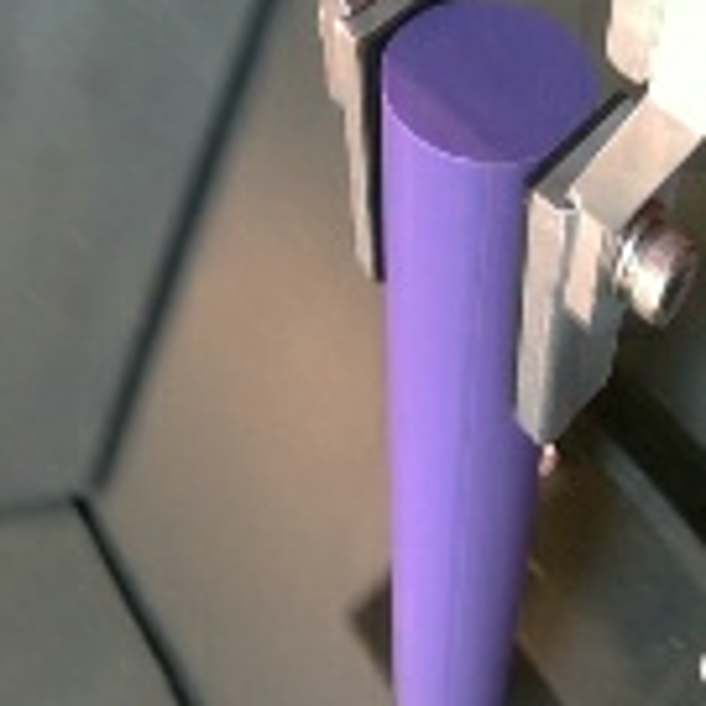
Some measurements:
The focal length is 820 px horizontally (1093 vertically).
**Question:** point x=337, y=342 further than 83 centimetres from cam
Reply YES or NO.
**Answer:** NO.

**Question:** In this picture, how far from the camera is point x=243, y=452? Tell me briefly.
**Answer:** 36.8 centimetres from the camera.

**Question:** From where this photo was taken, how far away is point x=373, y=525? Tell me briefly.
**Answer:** 31.8 centimetres, roughly.

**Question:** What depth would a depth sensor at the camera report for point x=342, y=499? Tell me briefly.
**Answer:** I'd say 32.9 centimetres.

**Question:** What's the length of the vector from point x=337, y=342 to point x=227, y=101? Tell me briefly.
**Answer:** Roughly 10.2 centimetres in a straight line.

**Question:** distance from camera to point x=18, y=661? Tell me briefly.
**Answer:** Point x=18, y=661 sits about 40.8 centimetres away.

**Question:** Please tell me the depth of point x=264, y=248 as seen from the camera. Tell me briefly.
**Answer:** Maybe 36.1 centimetres.

